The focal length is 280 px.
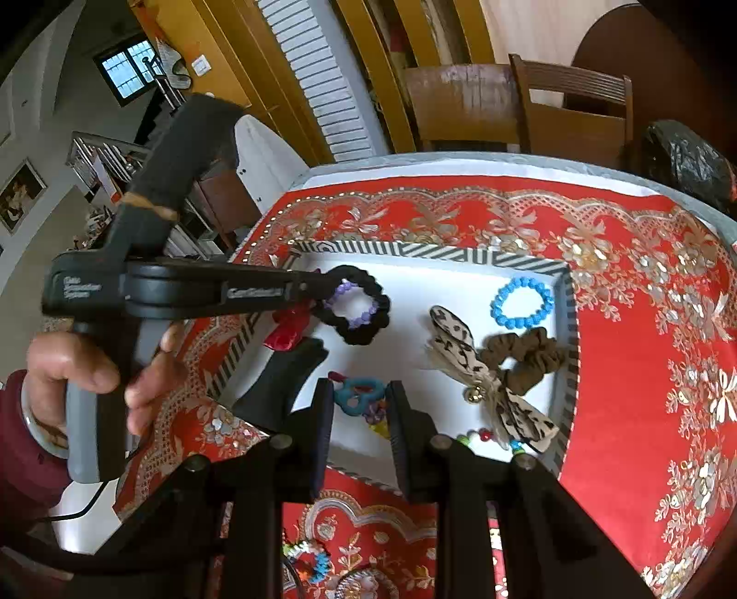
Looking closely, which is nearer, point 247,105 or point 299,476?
point 299,476

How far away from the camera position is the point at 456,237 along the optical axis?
324 millimetres

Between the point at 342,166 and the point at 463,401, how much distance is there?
1.726 feet

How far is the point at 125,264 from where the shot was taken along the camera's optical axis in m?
0.076

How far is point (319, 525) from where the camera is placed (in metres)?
0.192

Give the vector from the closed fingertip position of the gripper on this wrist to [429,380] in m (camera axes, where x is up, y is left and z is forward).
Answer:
(-0.021, -0.063, 0.107)

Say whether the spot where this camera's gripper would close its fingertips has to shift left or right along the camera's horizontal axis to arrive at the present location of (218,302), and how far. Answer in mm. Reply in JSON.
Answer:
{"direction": "left", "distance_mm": 55}

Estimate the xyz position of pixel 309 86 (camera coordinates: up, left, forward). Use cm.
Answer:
(84.9, 17.3, 78.4)

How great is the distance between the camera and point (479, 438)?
7.49 inches

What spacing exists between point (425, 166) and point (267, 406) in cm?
45.2

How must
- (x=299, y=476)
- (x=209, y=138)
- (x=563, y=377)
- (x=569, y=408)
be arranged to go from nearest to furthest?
(x=299, y=476)
(x=209, y=138)
(x=569, y=408)
(x=563, y=377)

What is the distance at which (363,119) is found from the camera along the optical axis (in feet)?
2.903

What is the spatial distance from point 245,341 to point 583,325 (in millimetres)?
363

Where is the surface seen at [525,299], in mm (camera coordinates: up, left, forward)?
(15, -168, 243)

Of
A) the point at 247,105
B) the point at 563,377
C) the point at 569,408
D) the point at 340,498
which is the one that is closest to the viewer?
the point at 569,408

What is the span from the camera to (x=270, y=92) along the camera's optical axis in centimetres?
78.4

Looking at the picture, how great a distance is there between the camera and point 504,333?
0.707 feet

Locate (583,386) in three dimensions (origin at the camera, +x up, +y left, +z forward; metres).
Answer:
(-0.062, -0.198, 0.180)

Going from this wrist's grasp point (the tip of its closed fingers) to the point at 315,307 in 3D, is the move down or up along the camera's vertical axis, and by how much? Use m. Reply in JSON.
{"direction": "up", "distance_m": 0.042}

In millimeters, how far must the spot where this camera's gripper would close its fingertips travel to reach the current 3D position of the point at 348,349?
152

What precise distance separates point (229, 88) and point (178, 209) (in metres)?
1.144

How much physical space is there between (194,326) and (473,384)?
40.6cm

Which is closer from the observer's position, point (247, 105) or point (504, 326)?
point (504, 326)

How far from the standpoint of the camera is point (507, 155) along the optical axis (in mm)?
398

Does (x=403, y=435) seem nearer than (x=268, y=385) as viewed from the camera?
Yes

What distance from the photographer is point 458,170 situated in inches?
15.98

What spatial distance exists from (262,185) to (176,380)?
888 mm
